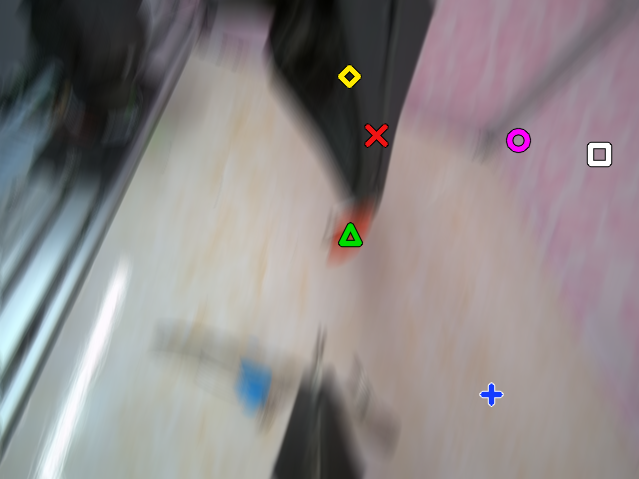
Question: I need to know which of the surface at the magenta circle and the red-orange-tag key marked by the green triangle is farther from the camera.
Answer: the surface at the magenta circle

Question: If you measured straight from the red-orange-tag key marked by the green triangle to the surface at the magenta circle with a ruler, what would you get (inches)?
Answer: 29.0 in

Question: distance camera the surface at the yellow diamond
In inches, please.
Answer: 3.8 in

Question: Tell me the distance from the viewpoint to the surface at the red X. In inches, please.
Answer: 4.2 in

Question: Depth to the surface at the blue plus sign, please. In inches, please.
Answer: 13.5 in

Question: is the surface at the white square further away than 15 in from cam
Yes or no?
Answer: yes

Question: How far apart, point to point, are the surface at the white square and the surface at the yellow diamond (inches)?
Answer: 26.1 in

